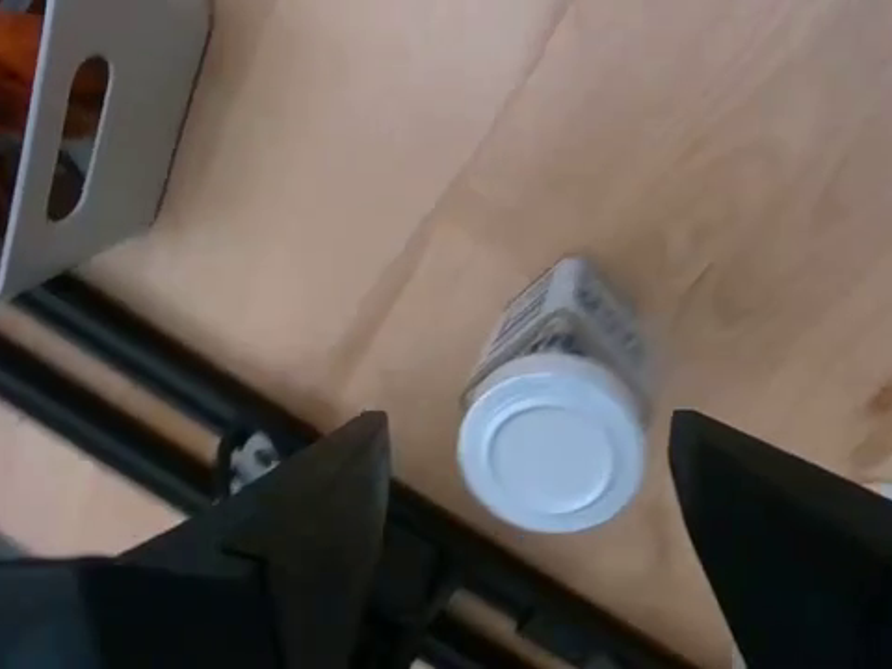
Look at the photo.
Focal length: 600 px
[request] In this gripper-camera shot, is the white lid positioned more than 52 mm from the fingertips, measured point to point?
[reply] no
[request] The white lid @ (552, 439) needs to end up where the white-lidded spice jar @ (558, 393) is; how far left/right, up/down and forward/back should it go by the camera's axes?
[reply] right 1 mm, up 11 mm, back 3 mm
